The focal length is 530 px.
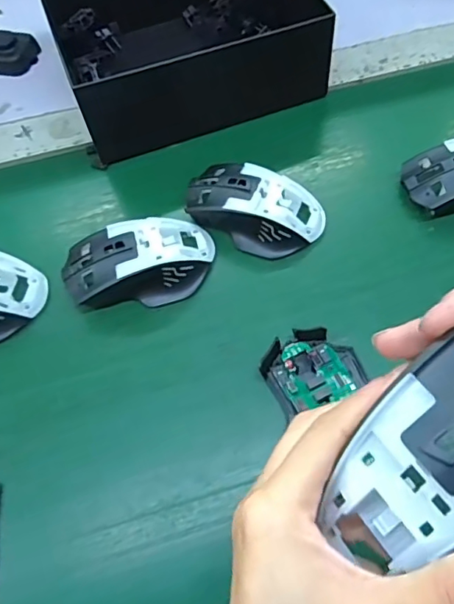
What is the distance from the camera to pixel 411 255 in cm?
43.0

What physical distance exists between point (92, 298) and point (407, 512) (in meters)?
0.288

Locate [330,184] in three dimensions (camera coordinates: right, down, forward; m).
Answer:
(0.091, -0.103, 0.453)

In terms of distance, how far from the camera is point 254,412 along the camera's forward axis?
37.5cm

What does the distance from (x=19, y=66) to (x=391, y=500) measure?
0.555 m

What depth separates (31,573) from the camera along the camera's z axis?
33.9cm

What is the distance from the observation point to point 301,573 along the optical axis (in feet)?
0.597

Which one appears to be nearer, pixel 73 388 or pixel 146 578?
pixel 146 578

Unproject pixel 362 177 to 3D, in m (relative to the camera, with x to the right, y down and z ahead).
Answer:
(0.120, -0.111, 0.458)

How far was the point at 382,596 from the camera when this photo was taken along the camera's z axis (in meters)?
0.172

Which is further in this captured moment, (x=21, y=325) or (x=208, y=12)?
(x=208, y=12)

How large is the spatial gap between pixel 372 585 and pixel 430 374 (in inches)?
2.85

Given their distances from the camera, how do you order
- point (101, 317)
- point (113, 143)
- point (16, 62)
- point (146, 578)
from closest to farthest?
point (146, 578) < point (101, 317) < point (113, 143) < point (16, 62)

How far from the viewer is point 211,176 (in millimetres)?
445

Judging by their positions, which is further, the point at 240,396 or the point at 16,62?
the point at 16,62

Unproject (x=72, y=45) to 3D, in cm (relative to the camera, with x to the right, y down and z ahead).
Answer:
(-15.5, -25.9, 52.9)

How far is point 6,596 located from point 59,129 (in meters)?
0.384

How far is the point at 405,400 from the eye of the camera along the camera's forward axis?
0.618 feet

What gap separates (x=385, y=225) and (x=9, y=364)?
317 mm

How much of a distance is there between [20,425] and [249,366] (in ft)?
0.543

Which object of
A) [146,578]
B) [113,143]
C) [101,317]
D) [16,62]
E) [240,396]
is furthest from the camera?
[16,62]

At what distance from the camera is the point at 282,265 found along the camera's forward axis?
429mm

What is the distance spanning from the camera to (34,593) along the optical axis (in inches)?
13.12
